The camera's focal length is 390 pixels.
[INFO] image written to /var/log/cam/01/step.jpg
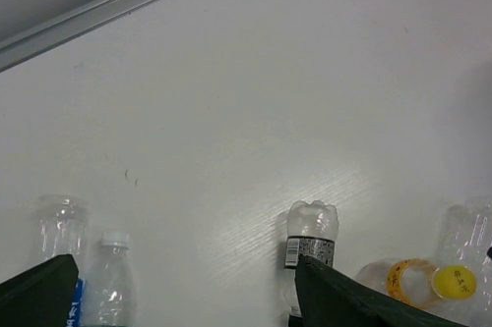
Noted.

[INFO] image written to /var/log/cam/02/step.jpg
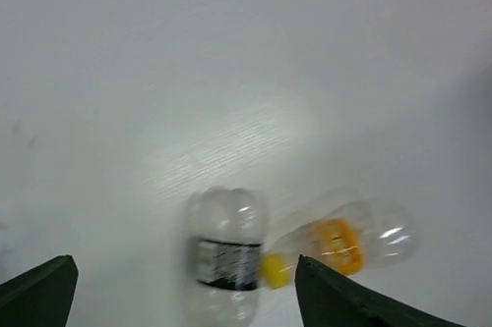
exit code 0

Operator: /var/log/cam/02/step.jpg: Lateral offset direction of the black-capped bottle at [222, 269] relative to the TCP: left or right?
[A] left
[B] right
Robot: B
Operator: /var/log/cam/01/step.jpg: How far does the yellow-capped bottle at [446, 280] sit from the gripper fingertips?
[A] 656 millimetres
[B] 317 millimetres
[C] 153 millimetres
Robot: B
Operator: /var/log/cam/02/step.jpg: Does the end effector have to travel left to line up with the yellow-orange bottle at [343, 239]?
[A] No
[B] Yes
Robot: A
